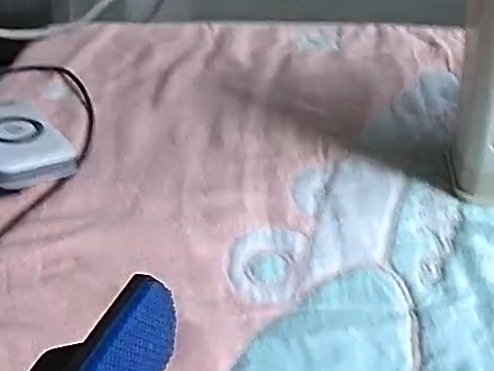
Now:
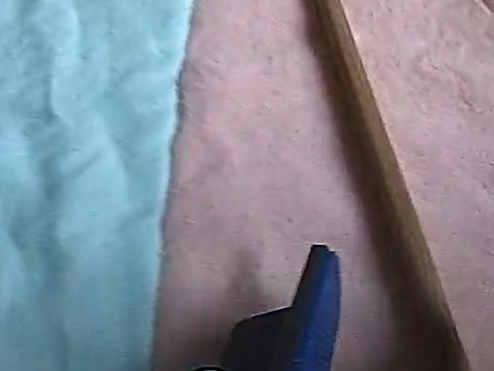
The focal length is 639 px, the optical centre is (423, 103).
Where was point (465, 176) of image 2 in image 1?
out of view
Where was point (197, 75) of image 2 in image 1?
out of view
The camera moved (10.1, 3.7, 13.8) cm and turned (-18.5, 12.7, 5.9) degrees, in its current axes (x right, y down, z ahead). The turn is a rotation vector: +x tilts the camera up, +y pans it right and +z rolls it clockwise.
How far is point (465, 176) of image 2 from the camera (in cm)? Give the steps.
In image 1: out of view, so can't triangulate
Estimated depth ~ 16.7 cm
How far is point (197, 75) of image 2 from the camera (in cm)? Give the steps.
In image 1: out of view, so can't triangulate
Estimated depth ~ 17.5 cm
